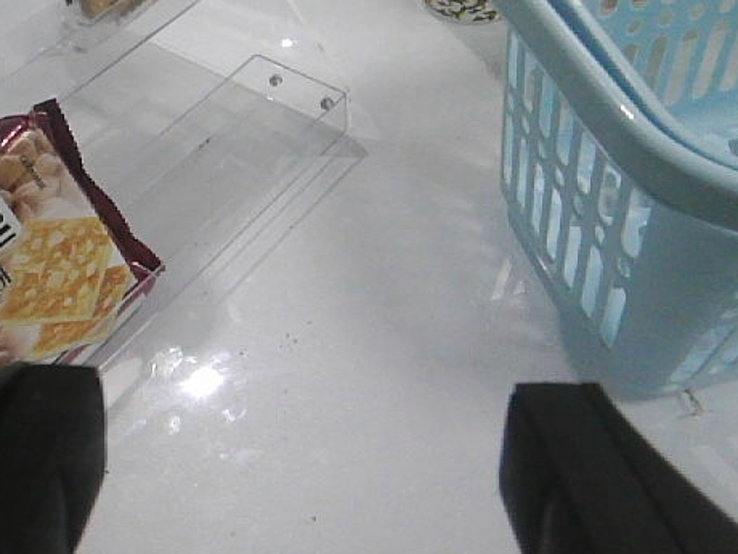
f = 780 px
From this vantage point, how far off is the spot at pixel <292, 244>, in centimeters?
Approximately 47.6 cm
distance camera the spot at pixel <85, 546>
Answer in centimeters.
Approximately 36.7 cm
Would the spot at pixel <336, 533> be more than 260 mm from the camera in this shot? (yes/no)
Yes
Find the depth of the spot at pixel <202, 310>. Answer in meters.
Approximately 0.447 m
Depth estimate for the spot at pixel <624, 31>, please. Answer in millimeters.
Approximately 445 mm
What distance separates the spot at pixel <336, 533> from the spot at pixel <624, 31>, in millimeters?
Approximately 309 mm
